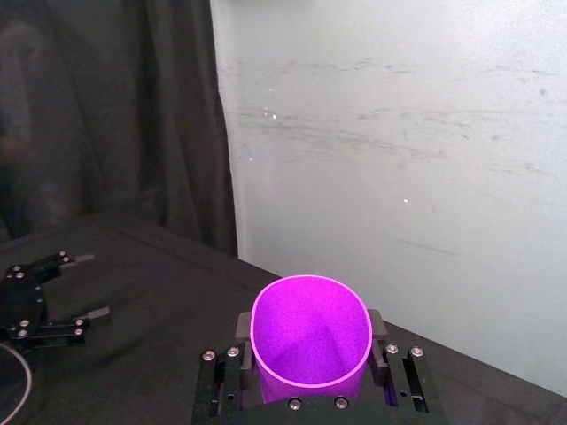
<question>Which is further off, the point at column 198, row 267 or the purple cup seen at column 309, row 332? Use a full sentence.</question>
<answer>From the camera's viewpoint, the farther of the point at column 198, row 267 and the purple cup seen at column 309, row 332 is the point at column 198, row 267.</answer>
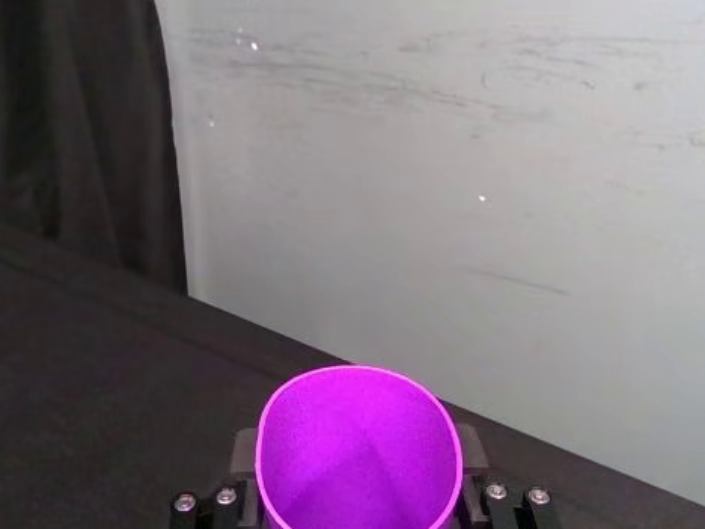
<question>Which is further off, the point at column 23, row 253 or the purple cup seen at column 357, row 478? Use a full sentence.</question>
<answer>From the camera's viewpoint, the farther of the point at column 23, row 253 and the purple cup seen at column 357, row 478 is the point at column 23, row 253.</answer>
